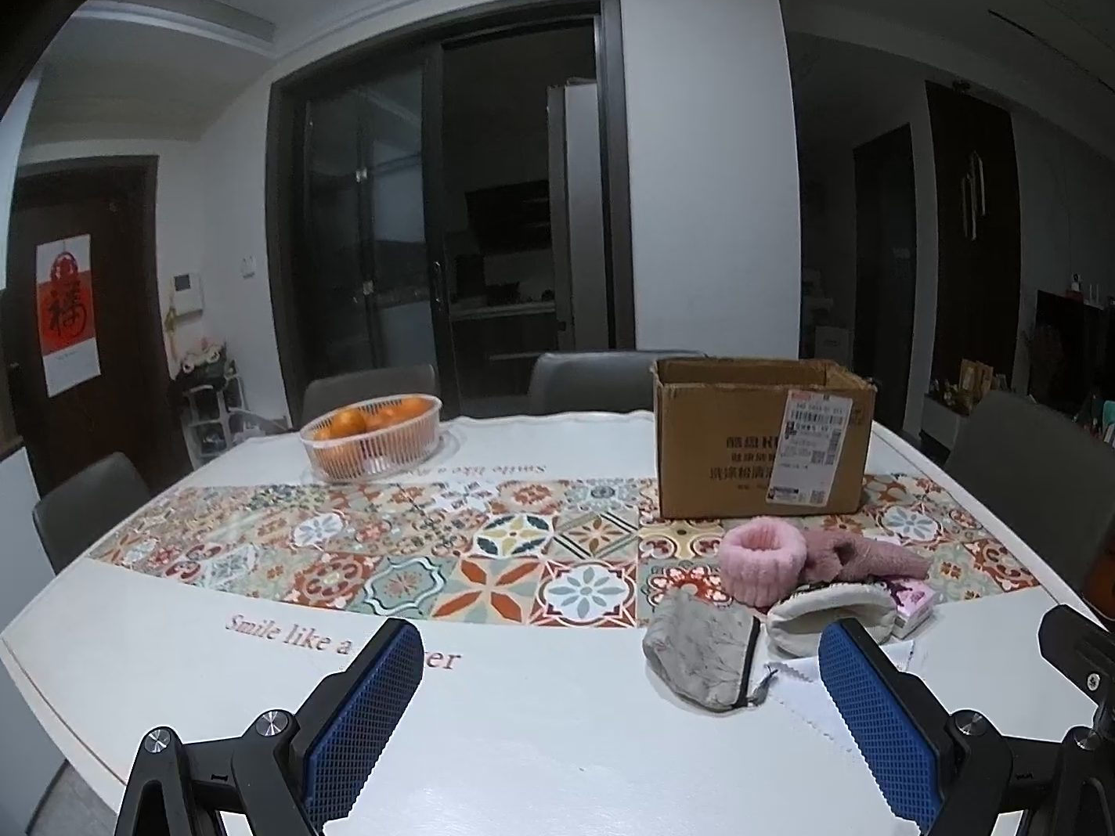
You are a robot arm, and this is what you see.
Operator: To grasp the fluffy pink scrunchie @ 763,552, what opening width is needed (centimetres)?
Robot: The fluffy pink scrunchie @ 763,552: about 6.8 centimetres.
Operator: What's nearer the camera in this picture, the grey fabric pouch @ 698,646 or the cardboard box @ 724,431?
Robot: Should be the grey fabric pouch.
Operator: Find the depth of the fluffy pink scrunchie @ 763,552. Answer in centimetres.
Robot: That's 36.9 centimetres.
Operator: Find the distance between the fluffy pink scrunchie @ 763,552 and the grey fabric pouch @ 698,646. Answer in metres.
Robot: approx 0.097 metres
